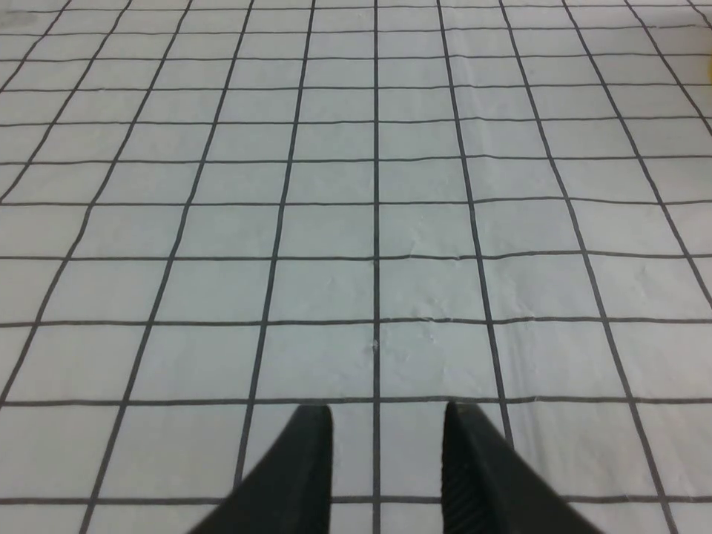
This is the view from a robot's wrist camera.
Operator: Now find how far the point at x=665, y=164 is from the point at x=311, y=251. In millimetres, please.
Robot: 198
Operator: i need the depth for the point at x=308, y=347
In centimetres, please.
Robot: 26.4
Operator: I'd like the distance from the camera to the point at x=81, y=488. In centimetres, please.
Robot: 22.1
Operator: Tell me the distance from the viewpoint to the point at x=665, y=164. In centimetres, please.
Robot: 35.7
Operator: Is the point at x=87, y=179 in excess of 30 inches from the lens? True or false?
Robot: False.
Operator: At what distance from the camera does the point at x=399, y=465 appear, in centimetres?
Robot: 22.6
